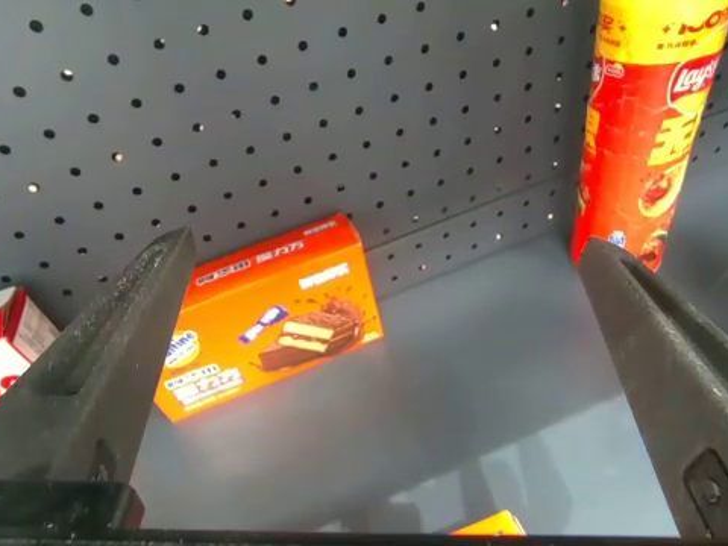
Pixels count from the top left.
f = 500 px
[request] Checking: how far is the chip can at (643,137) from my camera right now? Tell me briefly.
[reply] 30.7 centimeters or so.
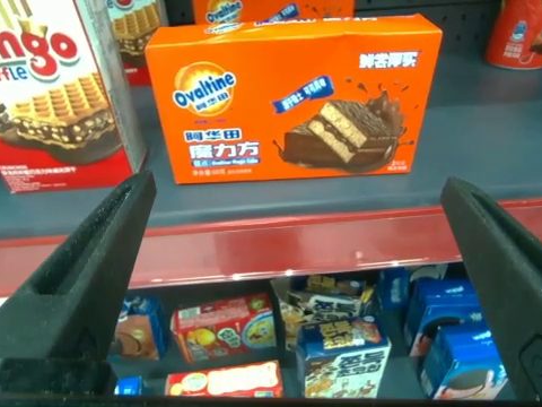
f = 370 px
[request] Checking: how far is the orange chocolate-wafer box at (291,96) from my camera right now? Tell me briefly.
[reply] 23.7 centimeters or so.
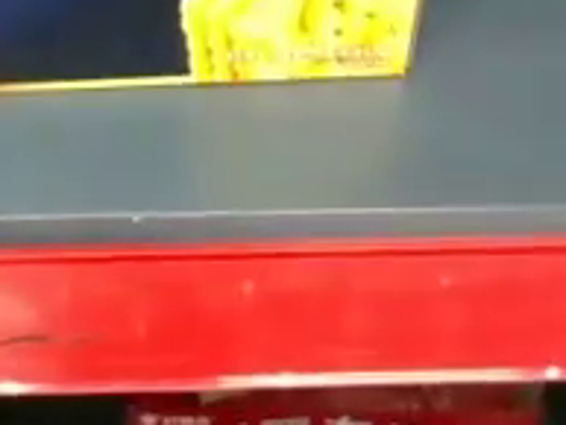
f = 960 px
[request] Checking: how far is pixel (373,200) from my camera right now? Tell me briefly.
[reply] 27.4 centimeters or so.
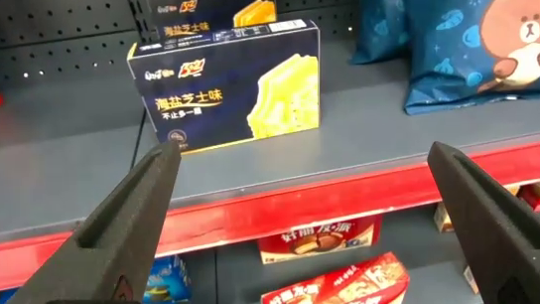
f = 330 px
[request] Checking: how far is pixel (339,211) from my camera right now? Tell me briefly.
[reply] 31.2 centimeters or so.
